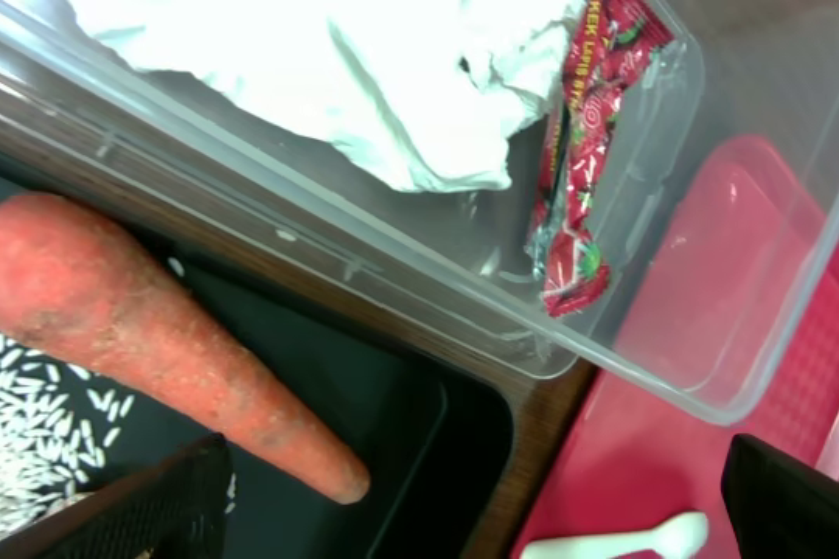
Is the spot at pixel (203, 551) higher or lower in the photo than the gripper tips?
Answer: The spot at pixel (203, 551) is lower in the photo.
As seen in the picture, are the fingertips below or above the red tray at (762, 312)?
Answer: In the picture, the fingertips are below the red tray at (762, 312).
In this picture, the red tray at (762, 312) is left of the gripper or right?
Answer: Right, that's it.
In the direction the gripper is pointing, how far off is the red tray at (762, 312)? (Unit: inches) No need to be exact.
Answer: 3 inches ahead.
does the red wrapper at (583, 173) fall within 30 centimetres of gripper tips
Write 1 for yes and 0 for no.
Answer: 1
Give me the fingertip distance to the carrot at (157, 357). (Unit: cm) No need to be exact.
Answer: roughly 10 centimetres
